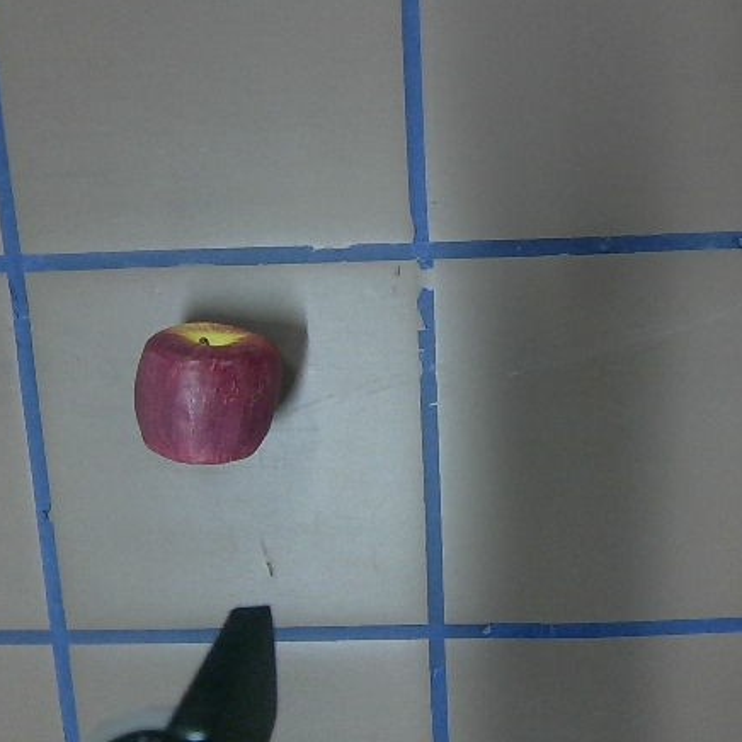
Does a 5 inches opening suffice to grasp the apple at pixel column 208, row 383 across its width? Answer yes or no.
Yes.
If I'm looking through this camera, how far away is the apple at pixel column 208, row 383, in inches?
The camera is 15.7 inches from the apple at pixel column 208, row 383.
